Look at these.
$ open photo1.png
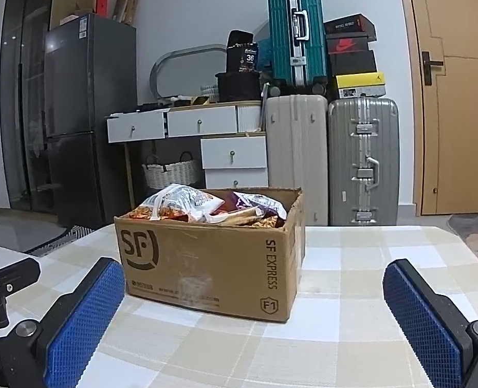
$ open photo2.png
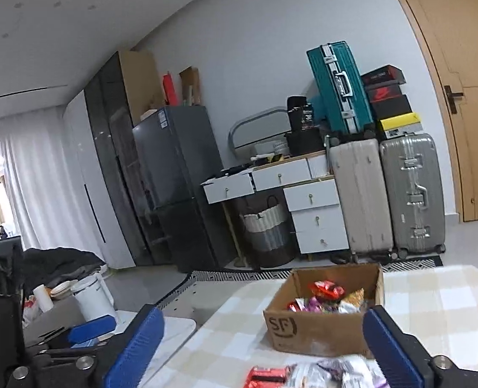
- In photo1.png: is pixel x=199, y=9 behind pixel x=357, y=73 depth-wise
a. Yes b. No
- a. Yes
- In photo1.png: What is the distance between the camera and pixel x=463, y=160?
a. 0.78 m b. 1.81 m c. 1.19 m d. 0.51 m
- b. 1.81 m
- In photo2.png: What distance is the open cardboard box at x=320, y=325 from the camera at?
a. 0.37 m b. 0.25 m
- a. 0.37 m
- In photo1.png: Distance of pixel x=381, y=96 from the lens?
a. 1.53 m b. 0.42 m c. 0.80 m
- a. 1.53 m
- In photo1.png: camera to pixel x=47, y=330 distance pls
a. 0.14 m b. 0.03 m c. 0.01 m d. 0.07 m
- d. 0.07 m
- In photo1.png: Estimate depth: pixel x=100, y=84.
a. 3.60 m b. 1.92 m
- b. 1.92 m
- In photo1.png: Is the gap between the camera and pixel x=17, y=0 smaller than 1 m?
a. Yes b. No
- b. No
